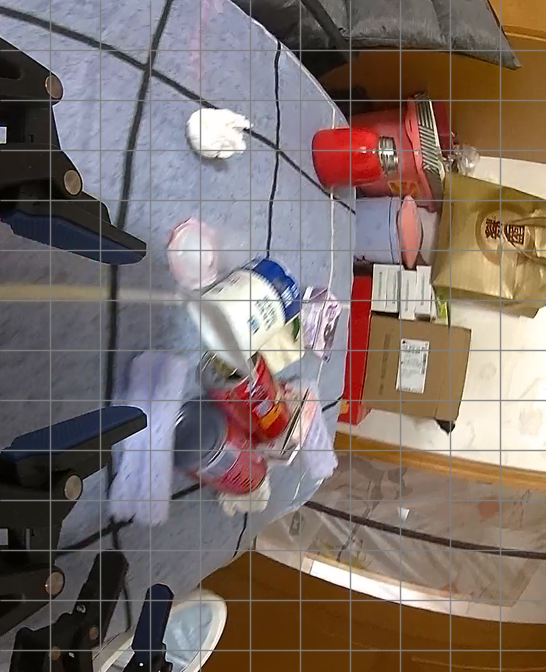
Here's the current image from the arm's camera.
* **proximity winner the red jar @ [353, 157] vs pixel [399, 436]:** The red jar @ [353, 157]
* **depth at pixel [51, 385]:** 145 millimeters
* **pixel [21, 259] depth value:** 124 millimeters
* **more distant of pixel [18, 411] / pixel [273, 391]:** Pixel [273, 391]
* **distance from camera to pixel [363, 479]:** 1299 millimeters
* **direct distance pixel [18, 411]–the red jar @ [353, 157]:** 423 millimeters
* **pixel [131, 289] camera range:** 186 millimeters
